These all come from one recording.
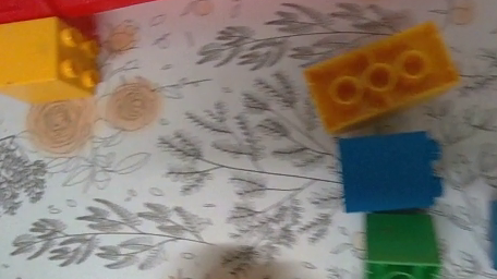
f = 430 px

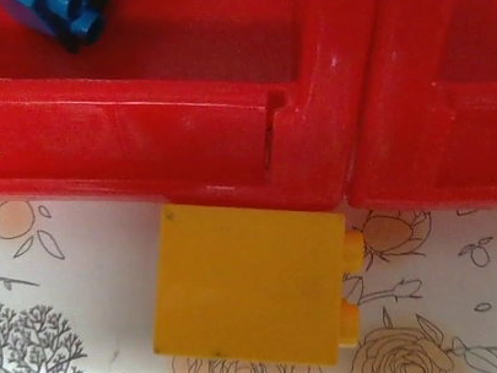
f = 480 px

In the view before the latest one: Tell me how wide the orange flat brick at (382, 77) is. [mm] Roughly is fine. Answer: 32 mm
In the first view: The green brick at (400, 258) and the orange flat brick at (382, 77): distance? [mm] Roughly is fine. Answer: 81 mm
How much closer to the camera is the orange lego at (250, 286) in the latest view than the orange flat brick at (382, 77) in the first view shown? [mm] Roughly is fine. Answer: 97 mm
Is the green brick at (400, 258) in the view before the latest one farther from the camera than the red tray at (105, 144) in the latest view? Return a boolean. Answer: True
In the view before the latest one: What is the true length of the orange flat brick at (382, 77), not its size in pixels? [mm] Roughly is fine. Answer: 64 mm
